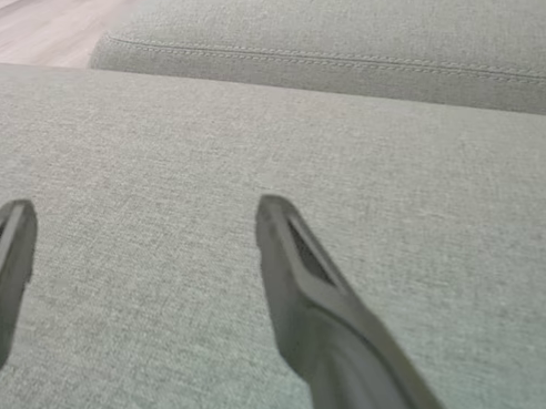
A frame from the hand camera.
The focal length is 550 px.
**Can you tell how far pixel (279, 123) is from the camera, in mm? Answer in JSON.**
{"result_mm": 279}

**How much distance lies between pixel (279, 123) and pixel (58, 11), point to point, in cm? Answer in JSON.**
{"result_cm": 174.0}

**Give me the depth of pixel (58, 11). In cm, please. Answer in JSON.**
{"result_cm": 173.3}

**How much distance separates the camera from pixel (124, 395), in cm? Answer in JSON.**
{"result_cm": 13.9}

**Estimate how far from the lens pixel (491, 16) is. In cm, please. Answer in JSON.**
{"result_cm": 50.2}

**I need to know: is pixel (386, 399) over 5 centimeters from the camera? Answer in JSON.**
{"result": true}

